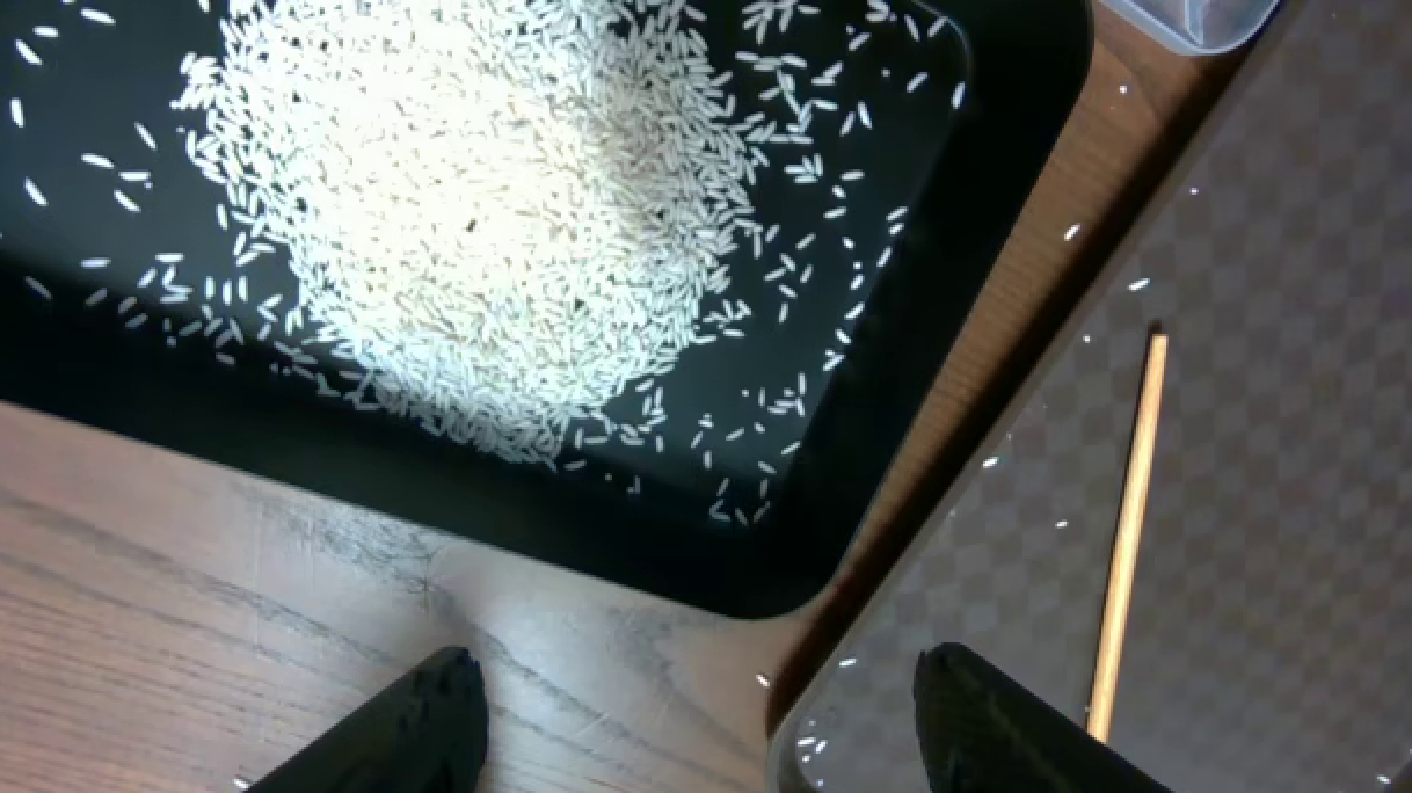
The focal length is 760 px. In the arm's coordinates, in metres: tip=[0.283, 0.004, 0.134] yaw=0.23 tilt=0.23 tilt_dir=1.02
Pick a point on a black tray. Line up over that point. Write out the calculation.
Black tray: at (47, 355)
Where the gripper would land: (616, 393)
Gap right in the image ≈ -0.150 m
Gap up in the image ≈ 0.017 m
Image right, in the arm's axes = (cos(yaw), sin(yaw)) = (cos(0.23), sin(0.23)) = (0.974, 0.228)
Image up, in the arm's axes = (-sin(yaw), cos(yaw)) = (-0.228, 0.974)
Move = gap right × image right + gap up × image up = -0.150 × (0.974, 0.228) + 0.017 × (-0.228, 0.974) = (-0.150, -0.018) m
Target = tip + move = (0.283, 0.004) + (-0.150, -0.018) = (0.133, -0.014) m
Length of the move = √((-0.150)² + (-0.018)²) = 0.151 m
Lined up to begin with (within 0.02 m)? 0.151 ≥ 0.02, so no
